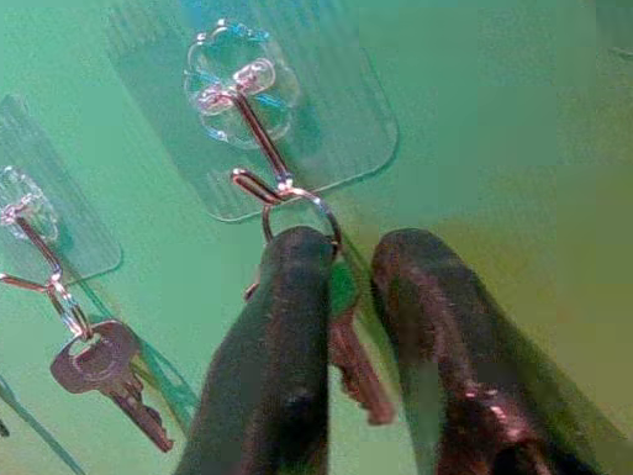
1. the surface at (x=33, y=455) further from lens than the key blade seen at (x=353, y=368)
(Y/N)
Y
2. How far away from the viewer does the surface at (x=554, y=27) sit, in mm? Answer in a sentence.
The distance between the lens and the surface at (x=554, y=27) is 78 millimeters.
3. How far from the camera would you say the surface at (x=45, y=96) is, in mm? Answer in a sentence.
The distance from the camera to the surface at (x=45, y=96) is 127 millimeters.
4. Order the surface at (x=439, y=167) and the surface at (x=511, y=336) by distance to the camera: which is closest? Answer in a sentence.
Of the surface at (x=439, y=167) and the surface at (x=511, y=336), the camera is closer to the surface at (x=511, y=336).
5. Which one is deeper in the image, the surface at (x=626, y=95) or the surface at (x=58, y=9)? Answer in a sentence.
Of the pair the surface at (x=58, y=9) and the surface at (x=626, y=95), the one farther out is the surface at (x=58, y=9).
